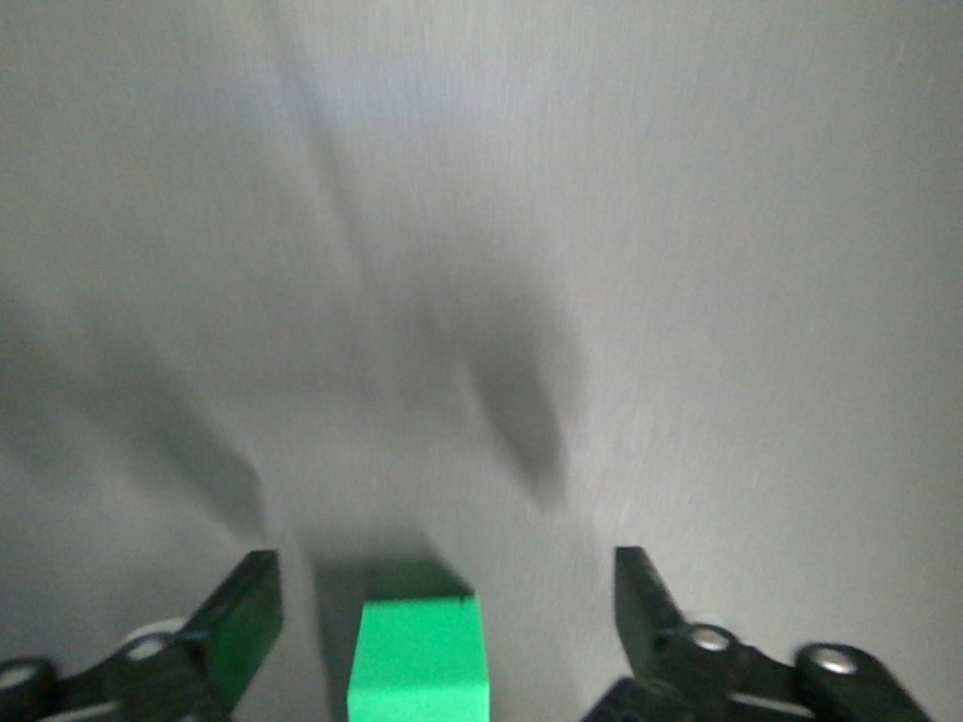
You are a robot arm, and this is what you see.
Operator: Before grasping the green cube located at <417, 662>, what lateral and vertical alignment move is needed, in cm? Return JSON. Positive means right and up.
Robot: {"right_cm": -0.7, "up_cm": -1.3}
